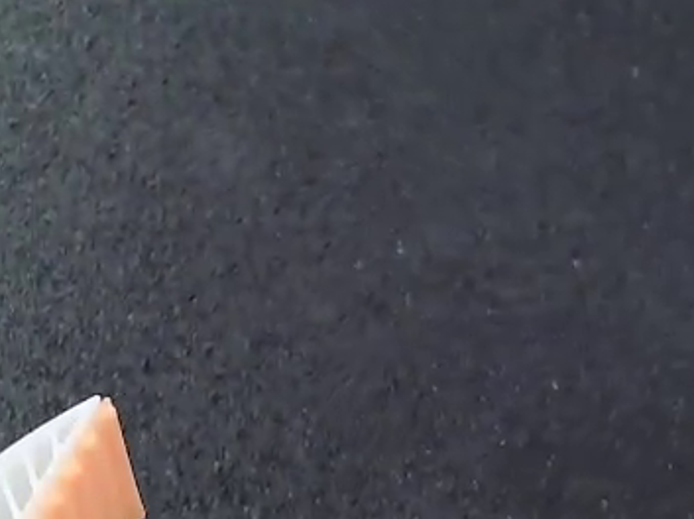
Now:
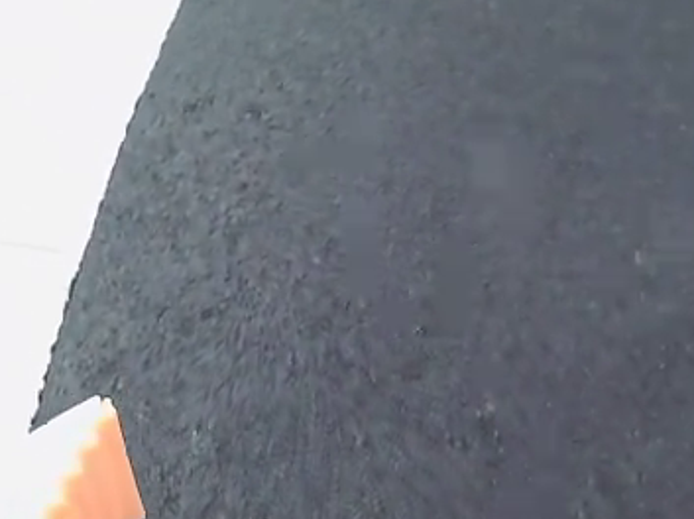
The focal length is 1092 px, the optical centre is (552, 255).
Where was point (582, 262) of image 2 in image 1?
[331, 261]
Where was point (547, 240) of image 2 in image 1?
[288, 237]
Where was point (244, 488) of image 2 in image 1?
out of view
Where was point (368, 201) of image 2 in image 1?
[83, 208]
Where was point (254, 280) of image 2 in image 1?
out of view
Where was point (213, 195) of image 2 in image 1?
out of view
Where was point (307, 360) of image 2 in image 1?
[25, 417]
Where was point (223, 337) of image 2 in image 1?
out of view
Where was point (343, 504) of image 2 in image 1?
out of view
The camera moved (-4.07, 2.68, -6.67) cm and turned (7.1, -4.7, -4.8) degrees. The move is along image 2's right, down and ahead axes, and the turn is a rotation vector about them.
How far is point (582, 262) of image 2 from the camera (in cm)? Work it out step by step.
Same point in image 1: (331, 261)
Lens distortion: small
Without the rotation = (331, 261) rotated by (-7.1, 4.7, 4.8) degrees = (416, 381)
Parallax in x = 416 − 582 = -166 px
Pixels from centre = 416 − 552 = -136 px
Depth = (focal length × move right − pixels from centre × move ahead) ÷ parallax = (1092 × (-4.07) − (-136) × (-6.67)) ÷ (-166) = (-4444.44 − 907.12) ÷ (-166) = -5351.56 ÷ (-166) = 32.2 cm
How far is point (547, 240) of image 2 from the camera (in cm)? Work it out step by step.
Same point in image 1: (288, 237)
Lens distortion: too large to triangulate
Depth by eye ≈ 31.8 cm
